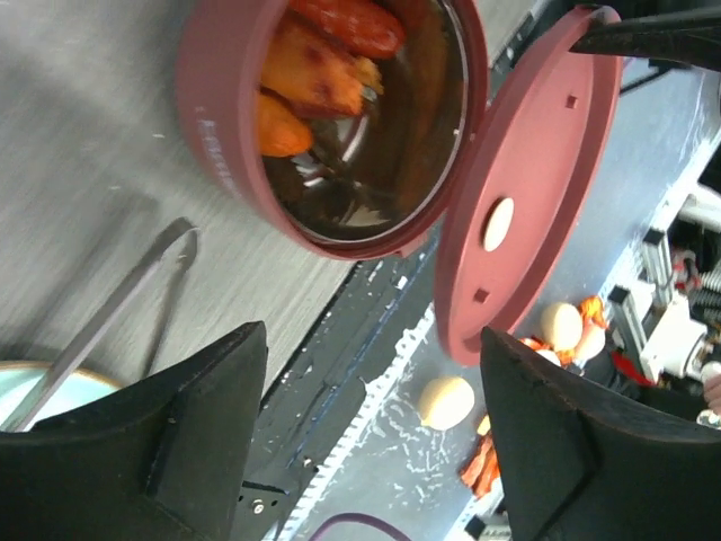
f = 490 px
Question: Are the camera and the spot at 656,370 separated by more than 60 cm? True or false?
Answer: true

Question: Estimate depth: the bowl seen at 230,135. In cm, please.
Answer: 19.5 cm

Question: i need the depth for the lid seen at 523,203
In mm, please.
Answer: 195 mm

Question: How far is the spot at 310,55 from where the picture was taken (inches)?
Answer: 9.2 in

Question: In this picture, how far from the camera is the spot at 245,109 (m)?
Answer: 0.183 m

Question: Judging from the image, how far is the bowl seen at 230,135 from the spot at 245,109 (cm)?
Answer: 1.6 cm

